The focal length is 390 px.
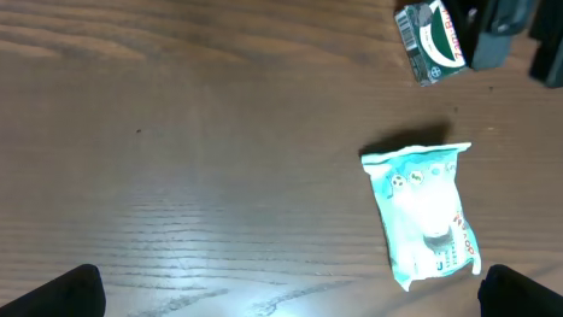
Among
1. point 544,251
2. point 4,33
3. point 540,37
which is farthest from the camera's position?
point 544,251

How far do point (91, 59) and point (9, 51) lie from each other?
57 mm

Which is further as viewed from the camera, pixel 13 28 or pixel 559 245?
pixel 559 245

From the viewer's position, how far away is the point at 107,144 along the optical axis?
0.298m

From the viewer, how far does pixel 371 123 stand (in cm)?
32.5

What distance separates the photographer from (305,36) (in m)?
0.312

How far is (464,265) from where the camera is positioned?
347 mm

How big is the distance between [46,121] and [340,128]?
0.225m

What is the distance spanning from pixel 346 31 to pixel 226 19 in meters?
0.097

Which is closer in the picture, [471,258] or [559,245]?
[471,258]

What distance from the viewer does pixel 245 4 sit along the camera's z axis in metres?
0.304

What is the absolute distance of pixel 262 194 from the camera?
1.041ft

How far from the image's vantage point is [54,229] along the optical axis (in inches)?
11.70

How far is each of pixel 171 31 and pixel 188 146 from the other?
0.290ft

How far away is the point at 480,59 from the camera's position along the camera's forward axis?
0.642 feet

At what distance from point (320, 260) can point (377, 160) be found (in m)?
0.096

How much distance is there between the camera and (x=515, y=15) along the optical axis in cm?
17.8

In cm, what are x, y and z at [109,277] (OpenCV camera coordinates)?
(-13.3, 9.2, 30.5)

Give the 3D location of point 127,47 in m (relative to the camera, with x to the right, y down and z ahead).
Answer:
(-0.116, -0.084, 0.295)

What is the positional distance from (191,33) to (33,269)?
21.5cm

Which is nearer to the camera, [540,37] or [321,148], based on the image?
[540,37]

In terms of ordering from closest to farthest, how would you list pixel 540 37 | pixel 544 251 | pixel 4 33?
pixel 540 37 → pixel 4 33 → pixel 544 251

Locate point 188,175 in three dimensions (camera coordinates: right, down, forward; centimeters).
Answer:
(-7.2, 1.3, 30.8)
